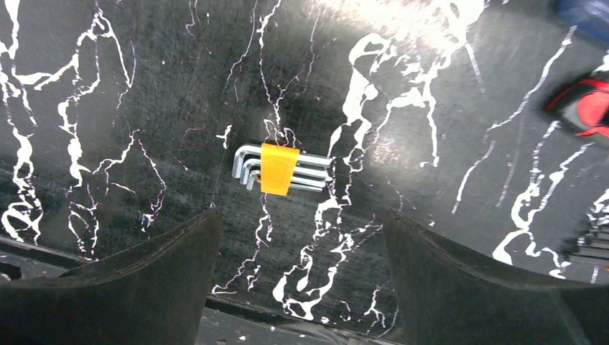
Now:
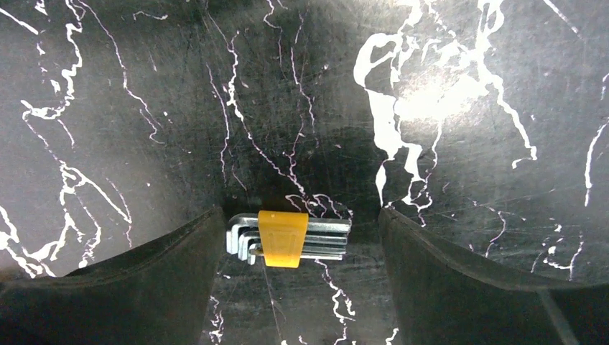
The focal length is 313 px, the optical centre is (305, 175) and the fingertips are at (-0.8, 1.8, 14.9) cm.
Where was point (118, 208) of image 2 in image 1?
[125, 70]
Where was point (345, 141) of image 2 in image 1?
[323, 97]
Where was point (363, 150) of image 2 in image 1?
[333, 109]
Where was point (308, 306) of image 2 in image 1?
[237, 220]
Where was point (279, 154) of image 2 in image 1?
[275, 85]
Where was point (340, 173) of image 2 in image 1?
[310, 119]
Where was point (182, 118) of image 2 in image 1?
[218, 24]
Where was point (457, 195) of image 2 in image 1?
[380, 171]
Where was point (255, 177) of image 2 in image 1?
[249, 94]
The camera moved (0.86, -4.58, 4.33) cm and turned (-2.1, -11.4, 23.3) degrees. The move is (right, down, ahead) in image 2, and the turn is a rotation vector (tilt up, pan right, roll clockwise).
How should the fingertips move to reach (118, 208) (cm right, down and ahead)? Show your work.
Match in image 1: (125, 70)
Lens distortion: small
Corrected for the turn = (125, 70) rotated by (2.1, 11.4, -23.3) degrees = (172, 130)
Parallax in y = 130 - 208 = -78 px
Pixels from centre = 130 - 175 = -45 px
Depth = (focal length * move down - pixels from centre * move ahead) / parallax = (313 * (-4.58) - (-45) * 4.33) / (-78) = (-1433.54 - (-194.85)) / (-78) = -1238.69 / (-78) = 15.9 cm
Right of the camera = (x - centre x) * depth / focal length = (118 - 305) * 15.9 / 313 = -9.5 cm
Down from the camera = (y - centre y) * depth / focal length = (208 - 175) * 15.9 / 313 = 1.7 cm
Offset = (right, down, depth) - fingertips = (-9.5, 1.7, 15.9) - (-0.8, 1.8, 14.9) = (-8.7, -0.1, 1.0) cm
Between the fingers? no
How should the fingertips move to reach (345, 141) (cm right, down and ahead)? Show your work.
Match in image 1: (323, 97)
Lens distortion: small
Corrected for the turn = (323, 97) rotated by (2.1, 11.4, -23.3) degrees = (349, 70)
Parallax in y = 70 - 141 = -71 px
Pixels from centre = 70 - 175 = -105 px
Depth = (focal length * move down - pixels from centre * move ahead) / parallax = (313 * (-4.58) - (-105) * 4.33) / (-71) = (-1433.54 - (-454.65)) / (-71) = -978.89 / (-71) = 13.8 cm
Right of the camera = (x - centre x) * depth / focal length = (345 - 305) * 13.8 / 313 = 1.8 cm
Down from the camera = (y - centre y) * depth / focal length = (141 - 175) * 13.8 / 313 = -1.5 cm
Offset = (right, down, depth) - fingertips = (1.8, -1.5, 13.8) - (-0.8, 1.8, 14.9) = (2.6, -3.3, -1.1) cm
Between the fingers? no
